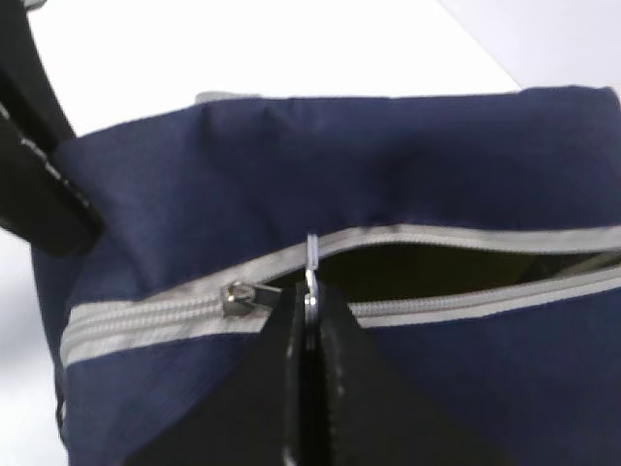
Question: Depth ordering question: the spot at pixel (9, 287) in front of the spot at pixel (585, 64) relative to the camera?
(a) Yes (b) No
Answer: a

Question: How far is the spot at pixel (357, 27) from me, looking through this camera?
(a) 784 mm (b) 498 mm
Answer: b

Question: What's the depth to the spot at pixel (358, 44)?
(a) 108 mm (b) 487 mm (c) 229 mm
Answer: b

Question: Now determine: the spot at pixel (35, 426) or the spot at pixel (328, 32), which is farther from the camera?
(a) the spot at pixel (35, 426) (b) the spot at pixel (328, 32)
Answer: b

Question: Now find how far the spot at pixel (585, 64) is from the spot at pixel (9, 287).
(a) 299 mm (b) 508 mm
Answer: b

Question: Checking: how far is the spot at pixel (357, 27) from the spot at pixel (428, 439)?
(a) 1632 mm (b) 492 mm (c) 1095 mm (d) 734 mm
Answer: b

